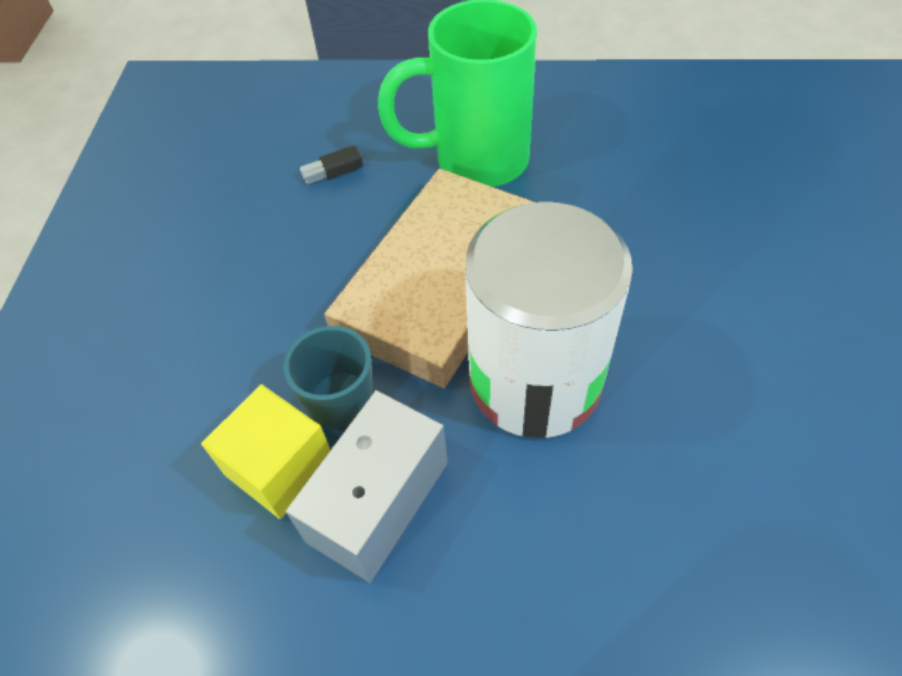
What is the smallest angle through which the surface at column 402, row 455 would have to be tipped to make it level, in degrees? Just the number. 0
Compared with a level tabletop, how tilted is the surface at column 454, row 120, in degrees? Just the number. 90
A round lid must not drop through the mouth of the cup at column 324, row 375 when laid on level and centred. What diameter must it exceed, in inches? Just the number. 1.6
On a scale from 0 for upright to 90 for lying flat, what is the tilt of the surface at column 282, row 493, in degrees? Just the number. 0
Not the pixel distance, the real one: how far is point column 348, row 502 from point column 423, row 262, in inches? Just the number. 6.3
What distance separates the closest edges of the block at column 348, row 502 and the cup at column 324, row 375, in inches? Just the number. 0.4
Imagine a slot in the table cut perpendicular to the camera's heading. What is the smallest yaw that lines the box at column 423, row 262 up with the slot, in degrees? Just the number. 61
